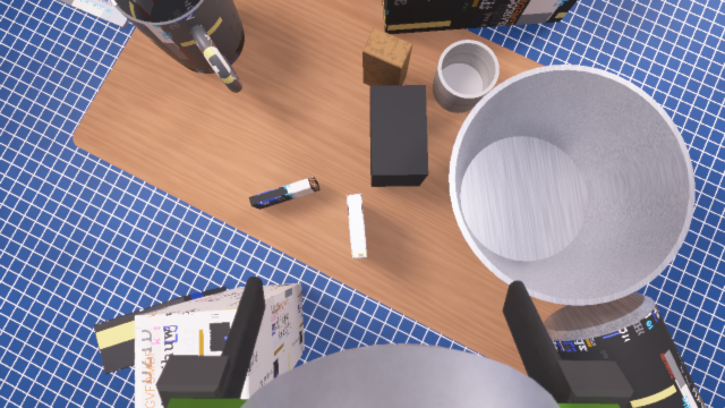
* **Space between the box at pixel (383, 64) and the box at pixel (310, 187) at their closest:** 91 mm
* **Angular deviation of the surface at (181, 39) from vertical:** 1 degree
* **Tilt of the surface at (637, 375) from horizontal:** 11 degrees
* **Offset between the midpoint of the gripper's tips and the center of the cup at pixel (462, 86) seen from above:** 165 mm
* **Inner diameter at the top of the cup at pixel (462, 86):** 40 mm
